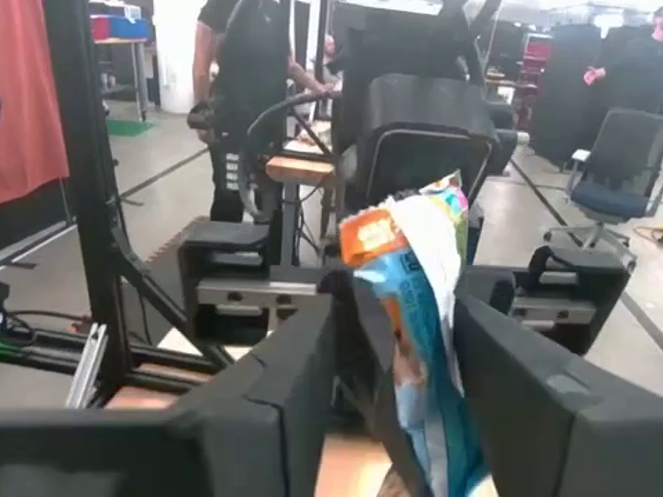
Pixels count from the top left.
> Determine the distance from the surface at [301, 320] to the surface at [350, 424].
About 0.62 meters.
> The surface at [467, 180] — depth?
I'd say 0.18 meters.
> Checking: how far is the surface at [26, 304] from my camera right now?
2.41 meters or so.
> Is the surface at [301, 320] nearer to the camera than the surface at [350, 424], or the other way round?
It's the surface at [301, 320].
> Tell me the distance between the camera and the surface at [572, 242].
Maybe 3.60 meters.
> Is it the case that the surface at [65, 236] lies farther from the camera than the surface at [553, 206]?
no
